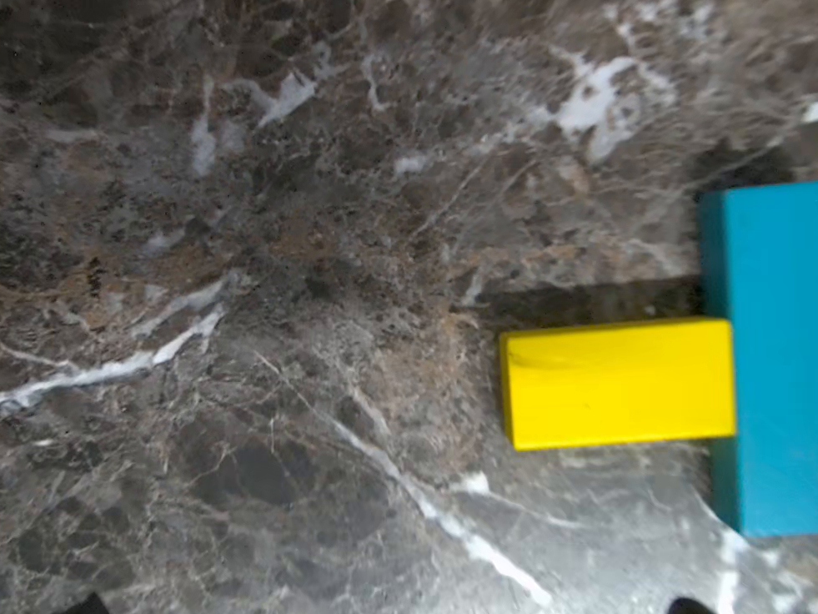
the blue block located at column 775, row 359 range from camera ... 0.151 m
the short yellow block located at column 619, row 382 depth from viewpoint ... 0.154 m
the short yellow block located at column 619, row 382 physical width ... 0.031 m
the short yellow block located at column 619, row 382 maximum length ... 0.063 m
